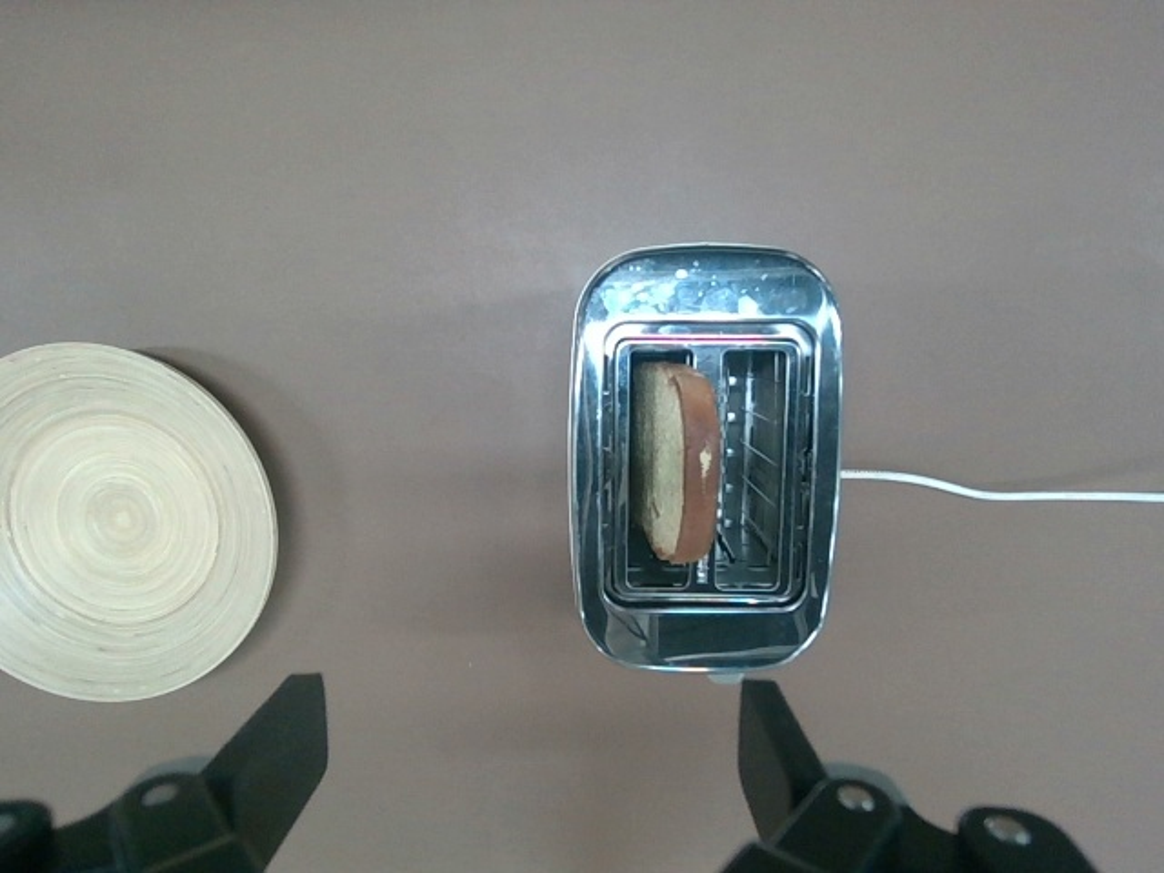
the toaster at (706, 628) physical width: 155 mm
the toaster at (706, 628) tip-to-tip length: 245 mm
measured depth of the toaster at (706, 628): 413 mm
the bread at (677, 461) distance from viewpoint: 362 mm
